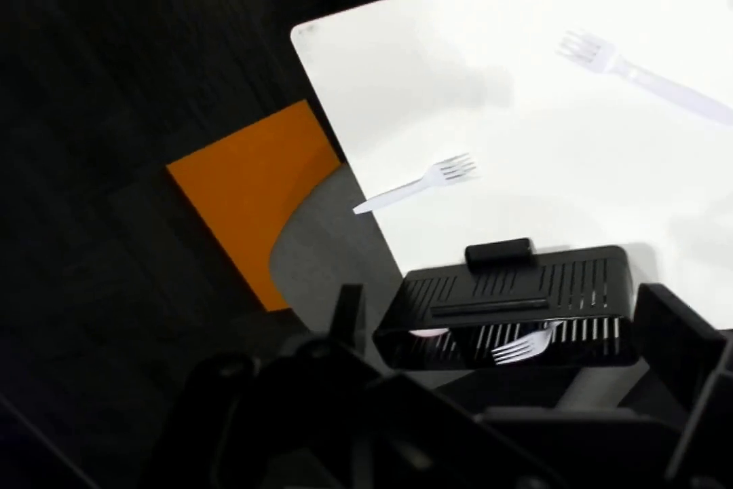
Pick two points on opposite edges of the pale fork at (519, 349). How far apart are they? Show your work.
Real span ~ 6.0 cm
Edge pixels: (495, 361), (553, 333)
Span in pixels = sqrt((553 - 495)**2 + (361 - 333)**2) = 64 px
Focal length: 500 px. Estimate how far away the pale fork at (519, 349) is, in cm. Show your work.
Distance = focal length * real span / span in pixels = 500 * 6.0 / 64 = 46.9 cm
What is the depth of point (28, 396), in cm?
282.6
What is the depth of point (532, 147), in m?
0.479
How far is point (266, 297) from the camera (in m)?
1.781
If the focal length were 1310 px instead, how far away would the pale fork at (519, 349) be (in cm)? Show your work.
Distance = focal length * real span / span in pixels = 1310 * 6.0 / 64 = 122.8 cm
